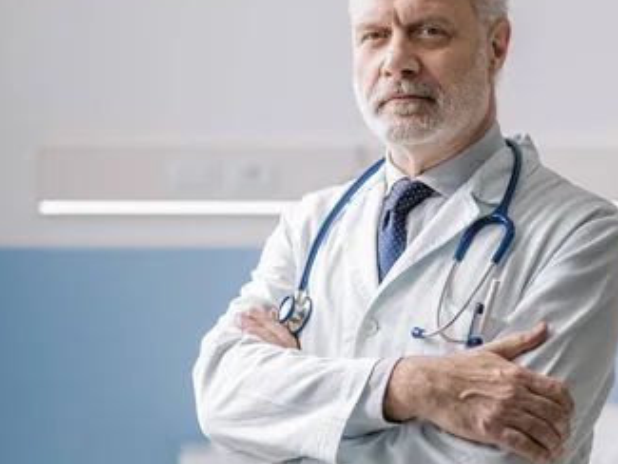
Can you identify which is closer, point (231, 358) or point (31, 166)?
point (231, 358)

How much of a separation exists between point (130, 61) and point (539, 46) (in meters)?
1.11

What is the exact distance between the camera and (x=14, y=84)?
415cm

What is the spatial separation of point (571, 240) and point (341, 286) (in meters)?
0.31

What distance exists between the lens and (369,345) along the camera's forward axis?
1869 mm

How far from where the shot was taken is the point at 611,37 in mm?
4285

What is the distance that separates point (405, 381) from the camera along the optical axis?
5.60 ft

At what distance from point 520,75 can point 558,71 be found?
4.2 inches

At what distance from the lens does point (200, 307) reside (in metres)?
4.20

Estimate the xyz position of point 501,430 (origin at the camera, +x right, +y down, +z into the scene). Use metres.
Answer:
(0.20, 0.21, 1.66)

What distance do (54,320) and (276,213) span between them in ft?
2.16

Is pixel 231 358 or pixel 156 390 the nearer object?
pixel 231 358

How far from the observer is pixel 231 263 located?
421 cm

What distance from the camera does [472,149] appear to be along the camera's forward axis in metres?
1.96

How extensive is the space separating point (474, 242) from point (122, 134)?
2412 millimetres

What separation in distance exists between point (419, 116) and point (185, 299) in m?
2.37

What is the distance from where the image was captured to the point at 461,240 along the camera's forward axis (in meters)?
1.86

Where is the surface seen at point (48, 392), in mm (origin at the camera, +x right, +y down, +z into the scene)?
(-697, 430, 4172)

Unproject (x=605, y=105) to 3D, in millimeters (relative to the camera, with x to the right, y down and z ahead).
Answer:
(809, -345, 4278)

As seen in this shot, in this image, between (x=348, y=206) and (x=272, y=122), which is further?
(x=272, y=122)

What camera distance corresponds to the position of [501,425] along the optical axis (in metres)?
1.67
